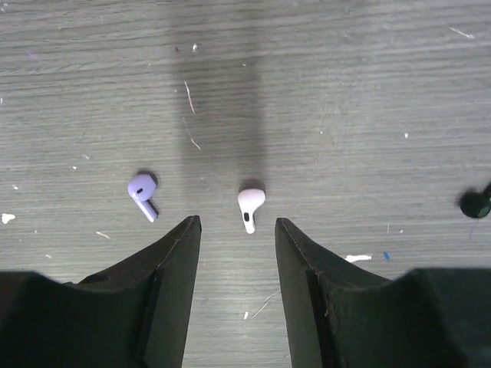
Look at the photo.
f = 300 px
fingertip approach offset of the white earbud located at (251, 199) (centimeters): 2.6
